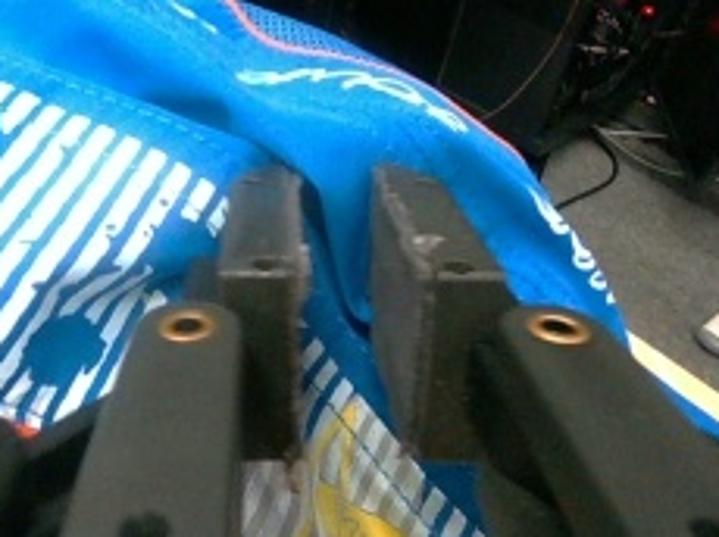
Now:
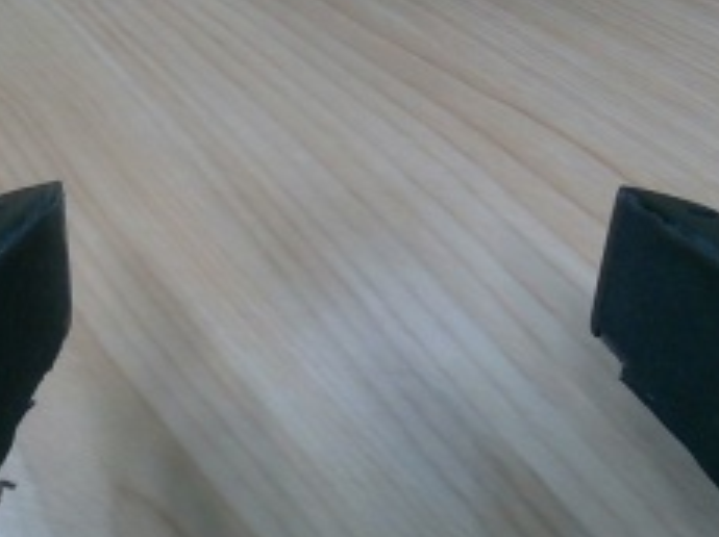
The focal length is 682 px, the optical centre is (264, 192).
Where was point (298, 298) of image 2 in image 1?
out of view
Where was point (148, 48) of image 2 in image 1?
out of view
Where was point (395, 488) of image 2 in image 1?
out of view
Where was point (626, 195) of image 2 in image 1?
on the gripper
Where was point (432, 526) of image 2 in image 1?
out of view
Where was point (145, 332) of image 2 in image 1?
out of view
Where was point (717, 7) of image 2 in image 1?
out of view
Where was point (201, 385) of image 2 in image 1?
out of view
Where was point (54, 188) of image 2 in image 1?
on the gripper
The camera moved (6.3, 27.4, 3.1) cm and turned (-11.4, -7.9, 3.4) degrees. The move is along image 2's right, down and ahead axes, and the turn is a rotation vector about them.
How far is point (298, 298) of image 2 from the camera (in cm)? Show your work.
In image 1: out of view, so can't triangulate
Depth ≈ 13.7 cm
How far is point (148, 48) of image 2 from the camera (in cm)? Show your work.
In image 1: out of view, so can't triangulate
Depth ≈ 19.2 cm
